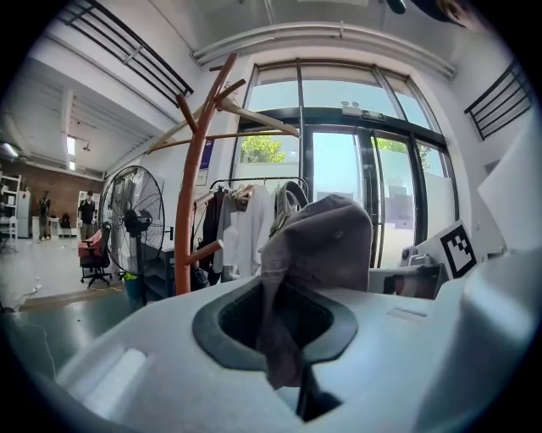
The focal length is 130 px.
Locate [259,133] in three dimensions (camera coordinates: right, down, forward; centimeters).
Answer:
(-2.4, -18.8, 25.9)

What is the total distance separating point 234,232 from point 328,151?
1.399m

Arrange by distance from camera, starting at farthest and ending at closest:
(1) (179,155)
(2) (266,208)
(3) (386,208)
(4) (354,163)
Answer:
(1) (179,155) > (4) (354,163) > (3) (386,208) > (2) (266,208)

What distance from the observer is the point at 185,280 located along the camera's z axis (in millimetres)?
214

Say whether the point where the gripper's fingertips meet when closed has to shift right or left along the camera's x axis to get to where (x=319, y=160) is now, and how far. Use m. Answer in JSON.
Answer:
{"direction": "right", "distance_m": 0.577}

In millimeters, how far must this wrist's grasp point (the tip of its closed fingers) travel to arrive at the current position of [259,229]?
820

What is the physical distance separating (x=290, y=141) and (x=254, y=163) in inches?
21.63

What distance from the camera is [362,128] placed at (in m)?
1.255

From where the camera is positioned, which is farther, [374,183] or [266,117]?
[374,183]

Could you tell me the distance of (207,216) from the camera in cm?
101.4

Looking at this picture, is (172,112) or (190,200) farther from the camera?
(172,112)

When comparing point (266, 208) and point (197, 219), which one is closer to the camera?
point (266, 208)

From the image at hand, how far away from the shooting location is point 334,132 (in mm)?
1354

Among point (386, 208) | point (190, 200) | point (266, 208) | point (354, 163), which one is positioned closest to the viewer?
point (190, 200)

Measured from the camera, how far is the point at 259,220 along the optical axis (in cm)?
94.1

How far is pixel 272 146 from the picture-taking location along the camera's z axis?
1.549 m

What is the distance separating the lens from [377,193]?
46.86 inches

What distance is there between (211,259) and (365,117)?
243.9 centimetres

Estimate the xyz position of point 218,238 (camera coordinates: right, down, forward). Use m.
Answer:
(-0.415, 0.183, 0.970)

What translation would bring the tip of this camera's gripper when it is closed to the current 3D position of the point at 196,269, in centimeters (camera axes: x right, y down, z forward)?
(-17.8, 6.9, 14.7)

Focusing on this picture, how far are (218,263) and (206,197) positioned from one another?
33.25 inches

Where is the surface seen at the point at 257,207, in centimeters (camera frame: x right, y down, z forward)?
(-9.9, -6.4, 95.6)

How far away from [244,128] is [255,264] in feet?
5.953

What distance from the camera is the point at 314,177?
4.540 ft

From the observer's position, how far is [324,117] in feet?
4.377

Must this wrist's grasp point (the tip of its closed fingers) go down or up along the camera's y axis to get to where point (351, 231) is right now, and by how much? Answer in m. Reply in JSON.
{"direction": "up", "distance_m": 0.041}

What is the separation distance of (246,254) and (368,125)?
6.909 ft
